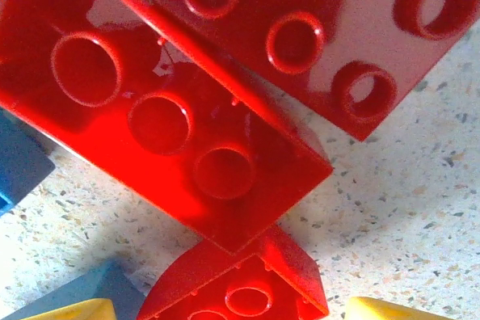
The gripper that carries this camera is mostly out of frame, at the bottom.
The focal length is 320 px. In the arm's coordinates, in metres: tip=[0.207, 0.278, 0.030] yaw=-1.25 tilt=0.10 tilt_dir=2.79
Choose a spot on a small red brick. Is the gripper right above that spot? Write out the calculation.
Small red brick: at (235, 310)
Spot straight below the gripper: (228, 313)
Error right in the picture ≈ 0.002 m
Error up in the picture ≈ 0.003 m
Picture right, in the arm's axes = (cos(yaw), sin(yaw)) = (cos(-1.25), sin(-1.25)) = (0.315, -0.949)
Picture up, in the arm's axes = (-sin(yaw), cos(yaw)) = (0.949, 0.315)
Move = error right × picture right + error up × picture up = 0.002 × (0.315, -0.949) + 0.003 × (0.949, 0.315) = (0.003, -0.001) m
Target = tip + move = (0.207, 0.278) + (0.003, -0.001) = (0.210, 0.277) m
Length of the move = √(0.003² + (-0.001)²) = 0.003 m
Lined up (within 0.02 m)? 0.003 < 0.02, so yes
